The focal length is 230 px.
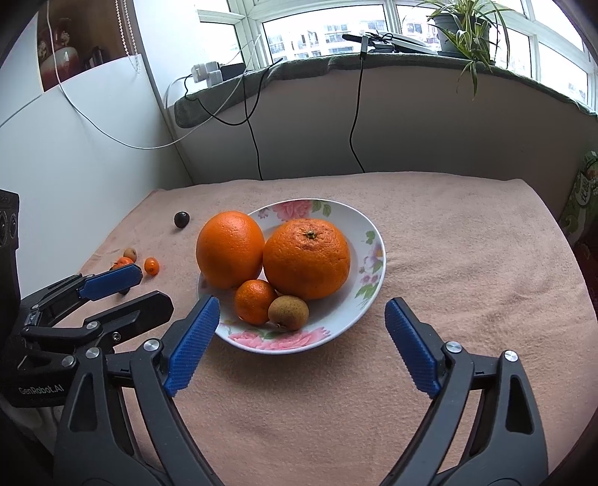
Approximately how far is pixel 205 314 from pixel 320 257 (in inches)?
3.77

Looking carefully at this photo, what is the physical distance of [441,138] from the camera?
37.6cm

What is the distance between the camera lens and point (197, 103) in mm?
457

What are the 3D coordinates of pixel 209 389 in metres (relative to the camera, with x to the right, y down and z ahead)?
(-0.076, 0.128, 0.150)

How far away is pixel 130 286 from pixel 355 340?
7.41 inches

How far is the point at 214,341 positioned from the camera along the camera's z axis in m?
0.185

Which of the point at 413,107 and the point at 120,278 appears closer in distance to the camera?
the point at 120,278

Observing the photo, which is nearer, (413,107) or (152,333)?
(152,333)

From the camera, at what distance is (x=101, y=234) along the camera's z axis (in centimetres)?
37.0

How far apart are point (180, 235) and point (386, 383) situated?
0.338 meters

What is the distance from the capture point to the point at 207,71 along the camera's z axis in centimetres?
43.2

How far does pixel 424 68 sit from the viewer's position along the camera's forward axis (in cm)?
29.8

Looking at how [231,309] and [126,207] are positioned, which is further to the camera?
[126,207]

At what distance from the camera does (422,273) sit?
0.194m

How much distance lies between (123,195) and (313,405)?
56.3 cm

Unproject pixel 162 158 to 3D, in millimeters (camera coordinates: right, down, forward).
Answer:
(-382, -215, 527)

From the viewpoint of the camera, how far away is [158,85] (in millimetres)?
444

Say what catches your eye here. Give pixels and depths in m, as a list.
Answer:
- pink towel (467,262): 0.188 m
- brown longan (288,311): 0.160 m
- floral white bowl (351,224): 0.229 m
- small mandarin (255,301): 0.170 m
